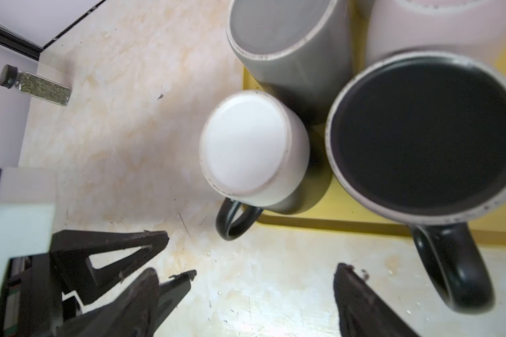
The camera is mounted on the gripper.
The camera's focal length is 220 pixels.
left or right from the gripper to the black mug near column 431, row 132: right
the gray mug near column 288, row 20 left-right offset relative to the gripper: 0.03 m to the right
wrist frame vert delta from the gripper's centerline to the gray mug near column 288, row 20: 0.09 m up
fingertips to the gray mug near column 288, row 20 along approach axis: 0.09 m
